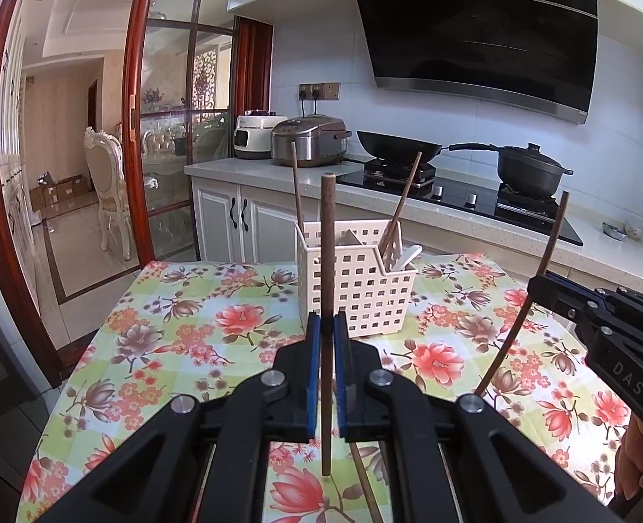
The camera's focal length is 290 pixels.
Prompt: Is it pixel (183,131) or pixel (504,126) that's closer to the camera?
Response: Pixel (504,126).

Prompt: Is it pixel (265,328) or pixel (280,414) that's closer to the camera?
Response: Pixel (280,414).

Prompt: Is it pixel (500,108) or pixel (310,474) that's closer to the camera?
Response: Pixel (310,474).

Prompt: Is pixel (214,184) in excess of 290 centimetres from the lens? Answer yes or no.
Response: No.

